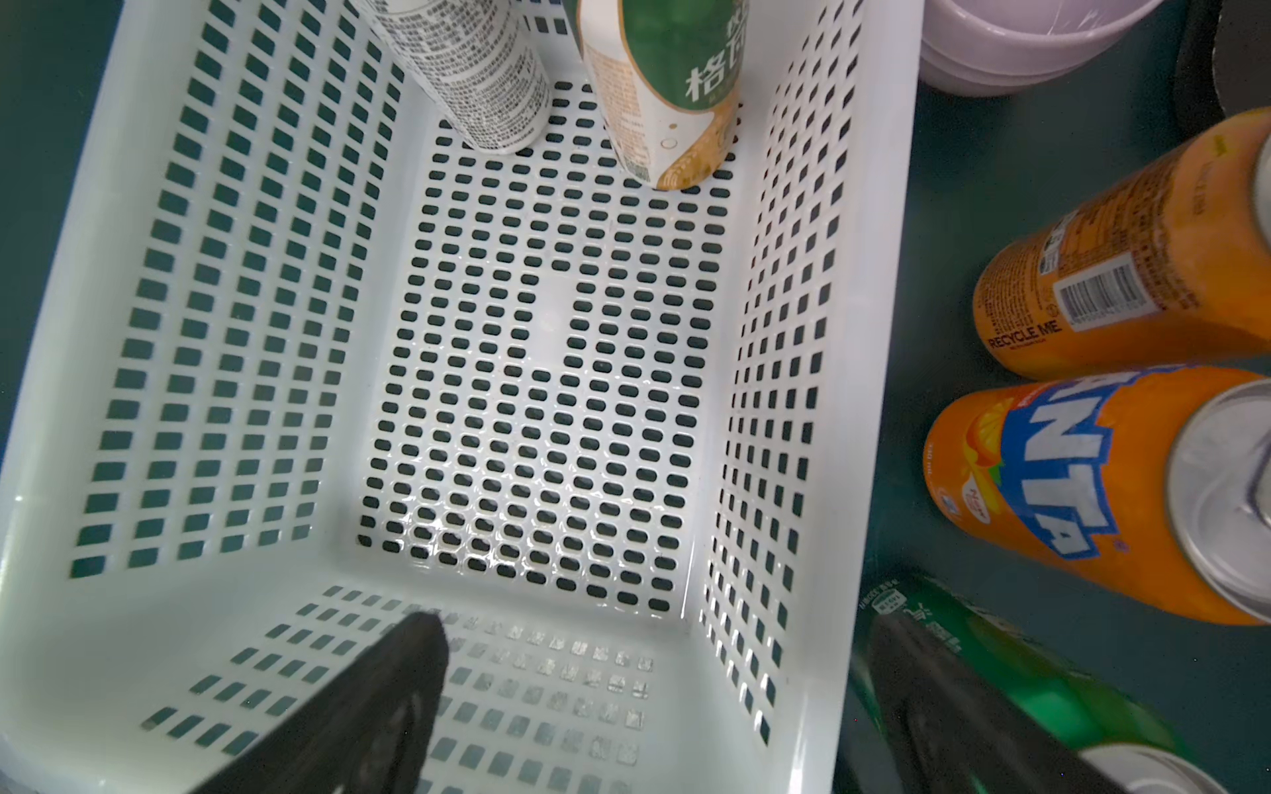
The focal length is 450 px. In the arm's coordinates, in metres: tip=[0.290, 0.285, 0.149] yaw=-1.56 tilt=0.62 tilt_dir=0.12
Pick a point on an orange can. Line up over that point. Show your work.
Orange can: at (1096, 472)
Going straight down, the gripper lands at: (668, 538)
Offset right in the picture ≈ 0.124 m
Offset up in the picture ≈ 0.034 m
Picture right, in the arm's axes = (cos(yaw), sin(yaw)) = (cos(-1.56), sin(-1.56)) = (0.011, -1.000)
Picture up, in the arm's axes = (-sin(yaw), cos(yaw)) = (1.000, 0.011)
Move = offset right * picture right + offset up * picture up = 0.124 * (0.011, -1.000) + 0.034 * (1.000, 0.011) = (0.035, -0.124) m
New position = tip + move = (0.290, 0.285) + (0.035, -0.124) = (0.325, 0.161) m
Length of the move = sqrt(0.035^2 + (-0.124)^2) = 0.129 m
Lined up already (within 0.02 m)? 0.129 >= 0.02, so no
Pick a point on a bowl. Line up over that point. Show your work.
Bowl: at (1003, 37)
Going straight down, the gripper lands at: (668, 538)
Offset right in the picture ≈ 0.140 m
Offset up in the picture ≈ 0.197 m
Picture right, in the arm's axes = (cos(yaw), sin(yaw)) = (cos(-1.56), sin(-1.56)) = (0.011, -1.000)
Picture up, in the arm's axes = (-sin(yaw), cos(yaw)) = (1.000, 0.011)
Move = offset right * picture right + offset up * picture up = 0.140 * (0.011, -1.000) + 0.197 * (1.000, 0.011) = (0.199, -0.138) m
New position = tip + move = (0.290, 0.285) + (0.199, -0.138) = (0.489, 0.147) m
Length of the move = sqrt(0.199^2 + (-0.138)^2) = 0.242 m
Lined up already (within 0.02 m)? 0.242 >= 0.02, so no
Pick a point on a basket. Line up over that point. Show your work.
Basket: at (404, 373)
Going straight down, the gripper lands at: (668, 538)
Offset right in the picture ≈ -0.150 m
Offset up in the picture ≈ 0.082 m
Picture right, in the arm's axes = (cos(yaw), sin(yaw)) = (cos(-1.56), sin(-1.56)) = (0.011, -1.000)
Picture up, in the arm's axes = (-sin(yaw), cos(yaw)) = (1.000, 0.011)
Move = offset right * picture right + offset up * picture up = -0.150 * (0.011, -1.000) + 0.082 * (1.000, 0.011) = (0.080, 0.151) m
New position = tip + move = (0.290, 0.285) + (0.080, 0.151) = (0.370, 0.436) m
Length of the move = sqrt(0.080^2 + 0.151^2) = 0.171 m
Lined up already (within 0.02 m)? 0.171 >= 0.02, so no
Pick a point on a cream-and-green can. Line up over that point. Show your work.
Cream-and-green can: at (659, 51)
Going straight down, the gripper lands at: (668, 538)
Offset right in the picture ≈ 0.001 m
Offset up in the picture ≈ 0.162 m
Picture right, in the arm's axes = (cos(yaw), sin(yaw)) = (cos(-1.56), sin(-1.56)) = (0.011, -1.000)
Picture up, in the arm's axes = (-sin(yaw), cos(yaw)) = (1.000, 0.011)
Move = offset right * picture right + offset up * picture up = 0.001 * (0.011, -1.000) + 0.162 * (1.000, 0.011) = (0.162, 0.001) m
New position = tip + move = (0.290, 0.285) + (0.162, 0.001) = (0.452, 0.286) m
Length of the move = sqrt(0.162^2 + 0.001^2) = 0.162 m
Lined up already (within 0.02 m)? 0.162 >= 0.02, so no
